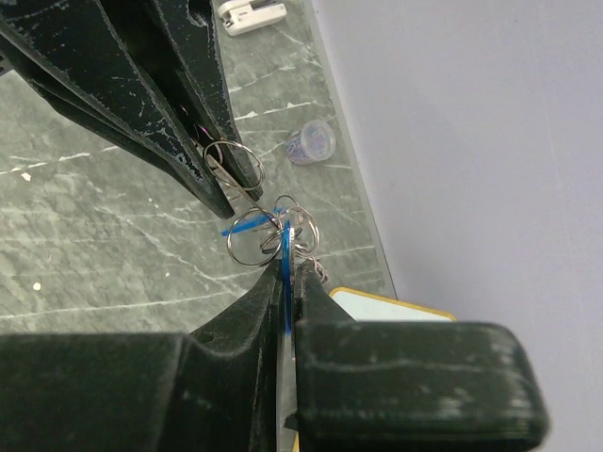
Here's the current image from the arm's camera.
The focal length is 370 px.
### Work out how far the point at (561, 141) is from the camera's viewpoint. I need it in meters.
0.434 m

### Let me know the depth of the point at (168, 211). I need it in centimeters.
45.8 cm

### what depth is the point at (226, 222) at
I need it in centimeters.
50.5 cm

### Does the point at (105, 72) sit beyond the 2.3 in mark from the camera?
Yes

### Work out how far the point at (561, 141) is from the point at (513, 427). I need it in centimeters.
50.7 cm

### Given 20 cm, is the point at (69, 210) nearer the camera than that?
No

